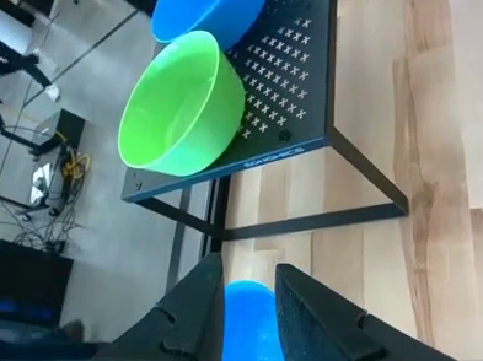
Prompt: Distance between end-effector fingertips and the blue bowl at <248, 344>? In cm, please.
Response: ~33.3 cm

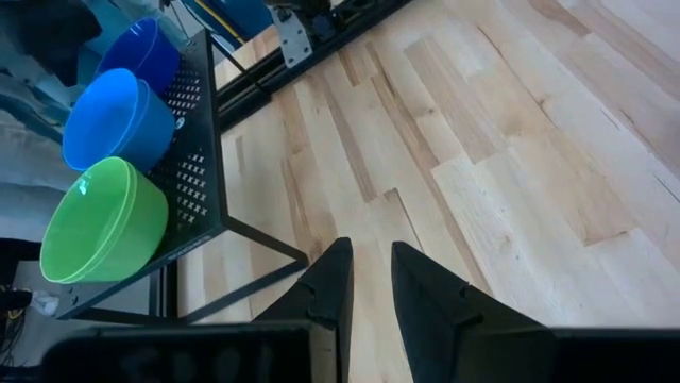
Prompt: Distance between end-effector fingertips and the rack at <196, 160>? In cm, please.
Response: ~29.6 cm

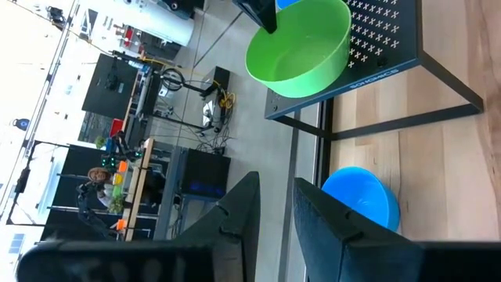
Prompt: Distance between end-effector fingertips and the bowl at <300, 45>? In cm, please.
Response: ~25.6 cm

